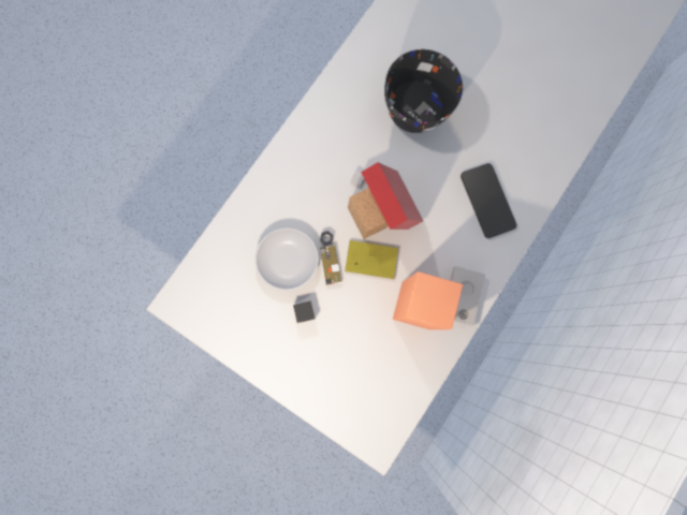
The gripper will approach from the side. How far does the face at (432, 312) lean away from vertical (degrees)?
90 degrees

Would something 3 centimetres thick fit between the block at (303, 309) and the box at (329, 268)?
yes

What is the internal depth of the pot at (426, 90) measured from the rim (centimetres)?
10 centimetres

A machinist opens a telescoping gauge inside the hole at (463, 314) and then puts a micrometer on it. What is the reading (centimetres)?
2 centimetres

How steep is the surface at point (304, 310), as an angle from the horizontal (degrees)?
0 degrees

